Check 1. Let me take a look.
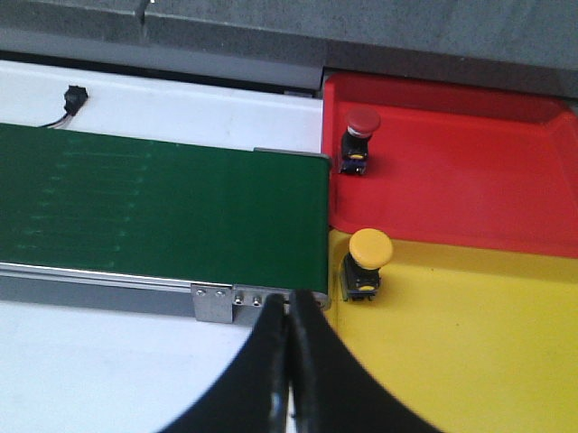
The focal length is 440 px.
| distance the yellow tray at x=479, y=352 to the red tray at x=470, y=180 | 0.210 m |
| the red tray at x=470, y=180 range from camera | 0.532 m |
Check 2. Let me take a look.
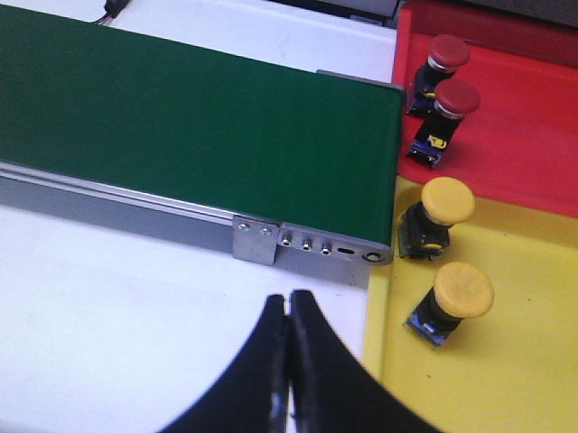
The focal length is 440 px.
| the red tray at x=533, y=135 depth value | 0.456 m |
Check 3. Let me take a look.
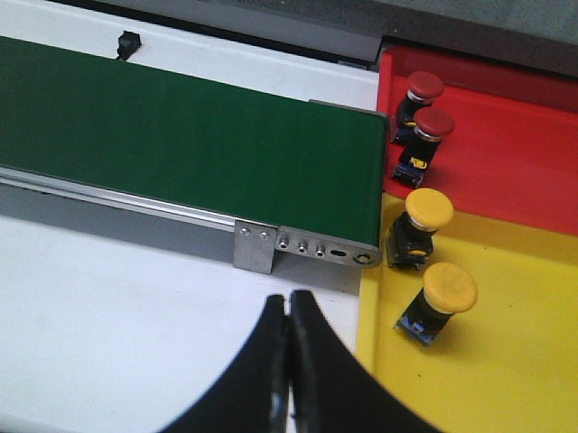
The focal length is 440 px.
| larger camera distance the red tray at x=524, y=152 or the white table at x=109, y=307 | The red tray |
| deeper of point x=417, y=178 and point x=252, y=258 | Point x=417, y=178 |
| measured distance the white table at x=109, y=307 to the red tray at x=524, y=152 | 0.459 m |
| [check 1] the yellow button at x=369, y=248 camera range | 0.376 m |
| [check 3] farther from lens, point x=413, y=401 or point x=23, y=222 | Point x=23, y=222 |
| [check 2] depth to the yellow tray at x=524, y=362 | 0.337 m |
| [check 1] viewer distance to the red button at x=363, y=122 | 0.469 m |
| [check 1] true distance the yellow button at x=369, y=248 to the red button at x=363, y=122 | 0.156 m |
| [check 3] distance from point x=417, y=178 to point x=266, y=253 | 0.179 m |
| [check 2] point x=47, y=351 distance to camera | 0.312 m |
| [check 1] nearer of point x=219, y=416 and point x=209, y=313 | Point x=219, y=416 |
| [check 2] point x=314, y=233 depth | 0.300 m |
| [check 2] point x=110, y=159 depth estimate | 0.314 m |
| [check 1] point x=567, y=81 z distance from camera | 0.538 m |
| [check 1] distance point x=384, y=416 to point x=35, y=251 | 0.364 m |
